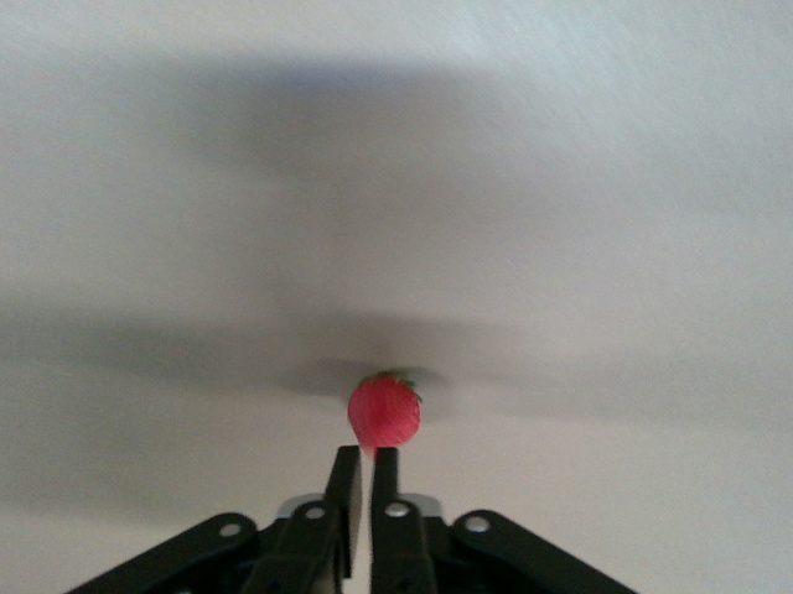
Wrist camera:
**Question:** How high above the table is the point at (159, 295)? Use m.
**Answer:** 0.000

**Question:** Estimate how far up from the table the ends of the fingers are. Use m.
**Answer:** 0.062

